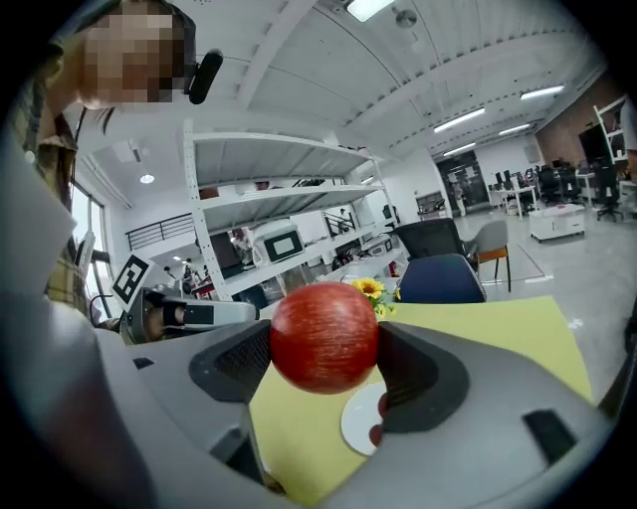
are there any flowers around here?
yes, there are some yellow flowers near the chairs.
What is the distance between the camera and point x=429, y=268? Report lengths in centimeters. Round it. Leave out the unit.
65
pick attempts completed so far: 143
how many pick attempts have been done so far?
143 pick attempts
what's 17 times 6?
it's 102
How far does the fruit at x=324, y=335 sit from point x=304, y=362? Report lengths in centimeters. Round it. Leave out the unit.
2
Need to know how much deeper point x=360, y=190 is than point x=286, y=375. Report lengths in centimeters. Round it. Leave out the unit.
135
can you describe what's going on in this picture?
a gripper is holding a round red fruit over a yellow-topped table with a white plate on it. behind it is a big bright room with metal shelving, chairs and desks. a person with a blurred-out face is at the upper left.
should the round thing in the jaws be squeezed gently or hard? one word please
gently
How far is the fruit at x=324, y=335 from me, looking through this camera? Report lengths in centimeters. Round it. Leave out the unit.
7
